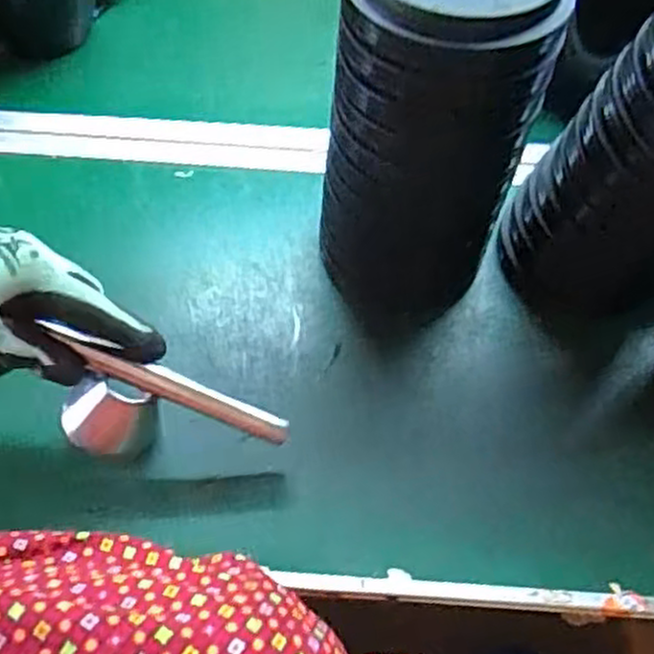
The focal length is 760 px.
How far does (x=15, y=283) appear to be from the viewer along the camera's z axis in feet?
1.280

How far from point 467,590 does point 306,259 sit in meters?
0.267

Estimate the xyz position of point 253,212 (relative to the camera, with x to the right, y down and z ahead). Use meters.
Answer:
(-0.059, -0.089, 0.612)

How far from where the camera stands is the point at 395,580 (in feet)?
1.530

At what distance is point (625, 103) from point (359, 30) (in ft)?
0.585

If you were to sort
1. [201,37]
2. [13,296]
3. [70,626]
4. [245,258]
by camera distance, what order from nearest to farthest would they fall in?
[70,626] → [13,296] → [245,258] → [201,37]

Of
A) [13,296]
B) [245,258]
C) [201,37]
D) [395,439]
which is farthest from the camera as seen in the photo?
[201,37]

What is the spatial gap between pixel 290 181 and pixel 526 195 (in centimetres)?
18.5

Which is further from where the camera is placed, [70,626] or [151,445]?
[151,445]

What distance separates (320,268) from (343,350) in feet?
0.235

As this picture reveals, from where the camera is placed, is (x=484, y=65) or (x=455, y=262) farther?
(x=455, y=262)

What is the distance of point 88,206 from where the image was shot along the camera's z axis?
0.608 metres

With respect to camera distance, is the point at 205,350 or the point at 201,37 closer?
the point at 205,350

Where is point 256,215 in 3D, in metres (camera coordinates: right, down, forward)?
(-0.056, -0.087, 0.611)

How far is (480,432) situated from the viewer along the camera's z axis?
0.542 m

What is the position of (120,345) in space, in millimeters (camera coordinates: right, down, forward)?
(-123, 12, 448)

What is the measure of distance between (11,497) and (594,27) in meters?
0.612

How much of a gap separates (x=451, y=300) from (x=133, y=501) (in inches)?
10.47

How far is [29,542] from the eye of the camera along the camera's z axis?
1.391 feet

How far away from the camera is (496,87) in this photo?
16.75 inches

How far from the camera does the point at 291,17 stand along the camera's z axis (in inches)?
28.05

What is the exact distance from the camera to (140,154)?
63.8 cm

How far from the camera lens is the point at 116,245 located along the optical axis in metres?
0.594
